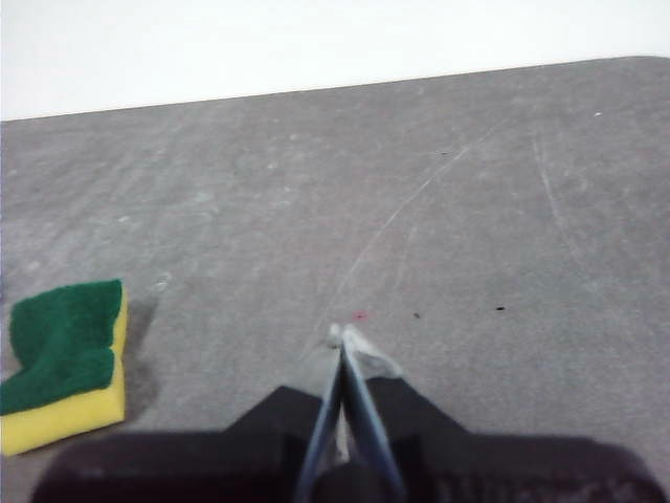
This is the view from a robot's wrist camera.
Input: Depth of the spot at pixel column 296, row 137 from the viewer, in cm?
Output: About 58.3 cm.
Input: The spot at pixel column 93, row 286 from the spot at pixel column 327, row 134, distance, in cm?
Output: About 35.1 cm.
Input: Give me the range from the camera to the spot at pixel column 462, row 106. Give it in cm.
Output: About 61.2 cm.
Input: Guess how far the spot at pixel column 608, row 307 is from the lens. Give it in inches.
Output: About 11.6 in.
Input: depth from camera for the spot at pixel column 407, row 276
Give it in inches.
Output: About 13.3 in.
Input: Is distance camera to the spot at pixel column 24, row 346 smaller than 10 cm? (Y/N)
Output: N.
